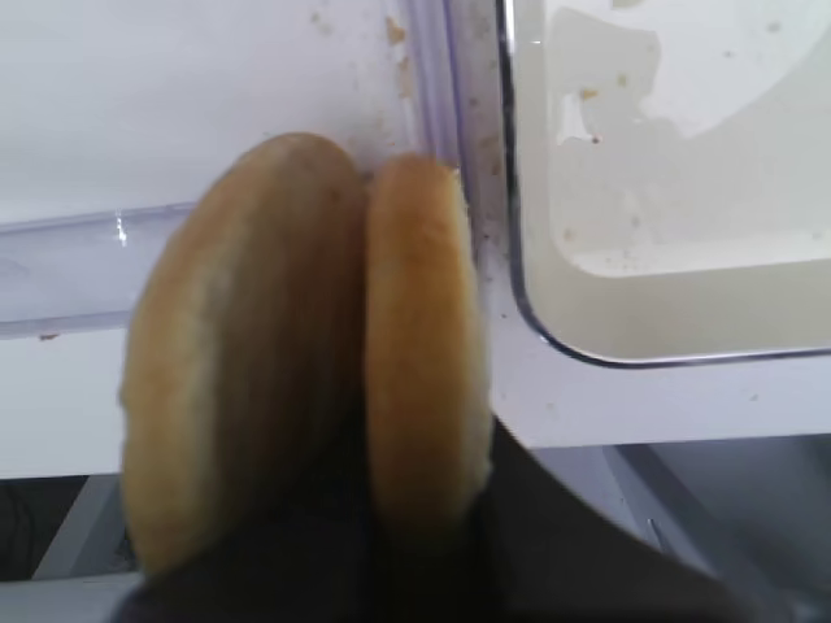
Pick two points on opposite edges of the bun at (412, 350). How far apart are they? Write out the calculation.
Physical size ≈ 1.5 cm
Opposite edges: (365, 353), (483, 347)
Size in the image = sqrt((483 - 365)^2 + (353 - 347)^2) = 118 px
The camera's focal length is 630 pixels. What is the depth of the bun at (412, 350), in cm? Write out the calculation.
Depth = focal length * physical size / size in the image = 630 * 1.5 / 118 = 8.0 cm
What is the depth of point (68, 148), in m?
0.15
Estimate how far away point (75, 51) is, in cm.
14.2
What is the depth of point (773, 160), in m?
0.15
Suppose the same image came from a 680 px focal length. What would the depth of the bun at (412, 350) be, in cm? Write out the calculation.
Depth = focal length * physical size / size in the image = 680 * 1.5 / 118 = 8.6 cm
